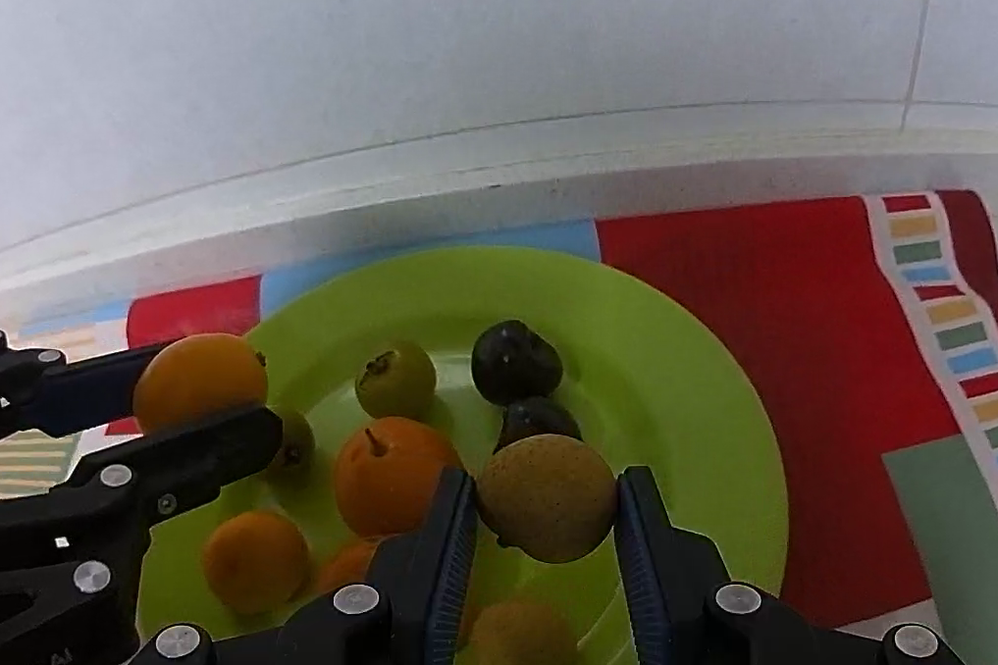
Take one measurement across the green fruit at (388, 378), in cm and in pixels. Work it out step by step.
Physical span ~ 2.7 cm
Edges: (358, 377), (436, 381)
Span in the image = sqrt((436 - 358)**2 + (381 - 377)**2) = 78 px
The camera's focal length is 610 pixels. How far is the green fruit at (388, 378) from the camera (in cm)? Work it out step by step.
Distance from the camera = focal length * physical span / span in the image = 610 * 2.7 / 78 = 21.1 cm
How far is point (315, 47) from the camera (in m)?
0.206
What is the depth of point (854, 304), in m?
0.225
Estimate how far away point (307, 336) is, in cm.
22.9
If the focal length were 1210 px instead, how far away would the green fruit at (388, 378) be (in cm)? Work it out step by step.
Distance from the camera = focal length * physical span / span in the image = 1210 * 2.7 / 78 = 41.9 cm
